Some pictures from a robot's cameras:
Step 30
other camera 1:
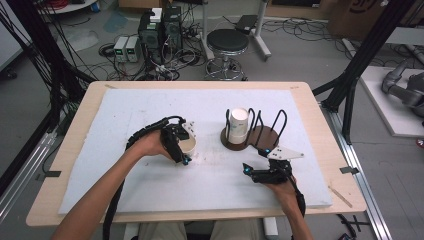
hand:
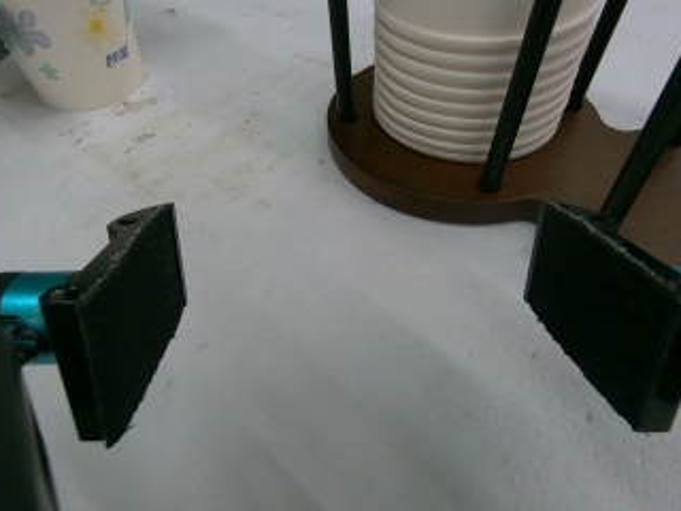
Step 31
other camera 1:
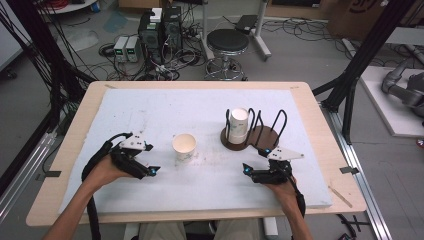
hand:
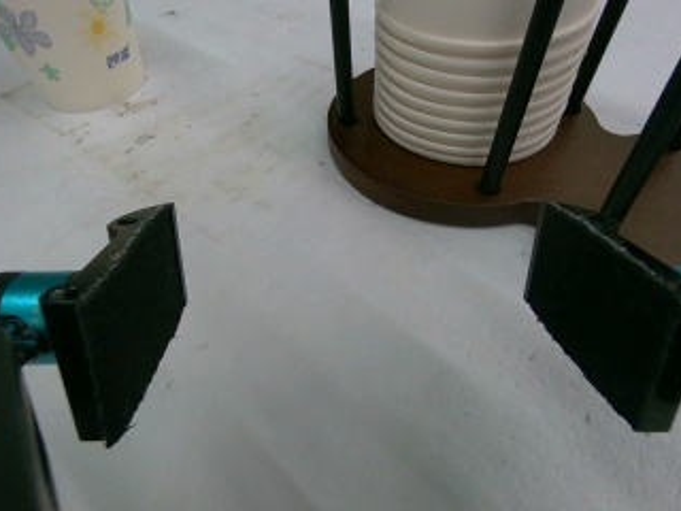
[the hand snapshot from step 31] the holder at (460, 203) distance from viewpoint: 15.7cm
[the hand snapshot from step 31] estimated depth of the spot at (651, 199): 15.7cm
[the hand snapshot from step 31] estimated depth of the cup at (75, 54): 20.0cm
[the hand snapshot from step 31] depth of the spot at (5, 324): 7.0cm
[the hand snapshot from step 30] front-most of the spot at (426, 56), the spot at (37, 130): the spot at (426, 56)
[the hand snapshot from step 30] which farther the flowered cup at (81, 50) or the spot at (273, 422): the flowered cup at (81, 50)
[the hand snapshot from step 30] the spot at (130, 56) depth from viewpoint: 22.0cm
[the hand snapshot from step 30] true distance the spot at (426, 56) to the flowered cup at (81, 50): 15.5cm
